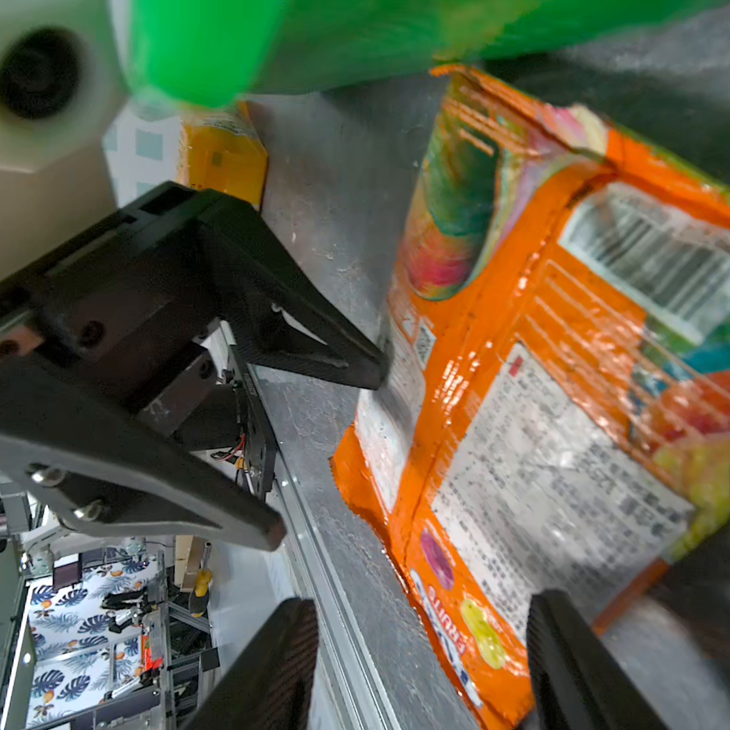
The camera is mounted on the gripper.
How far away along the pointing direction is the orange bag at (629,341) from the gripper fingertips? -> about 0.7 in
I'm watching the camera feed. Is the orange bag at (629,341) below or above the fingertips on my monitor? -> above
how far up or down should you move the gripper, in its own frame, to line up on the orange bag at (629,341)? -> up 2.2 in
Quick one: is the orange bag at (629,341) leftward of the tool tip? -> no
